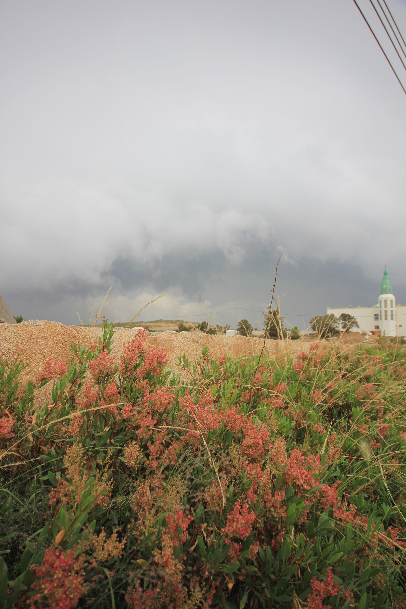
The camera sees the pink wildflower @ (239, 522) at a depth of 0.697 m.
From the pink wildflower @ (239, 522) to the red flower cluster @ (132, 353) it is 0.482 m.
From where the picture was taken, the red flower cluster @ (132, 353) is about 0.981 m away.
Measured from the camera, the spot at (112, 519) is 0.760 m away.
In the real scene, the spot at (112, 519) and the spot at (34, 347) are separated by 0.722 m, point to point.
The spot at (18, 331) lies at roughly 1.262 m from the camera.
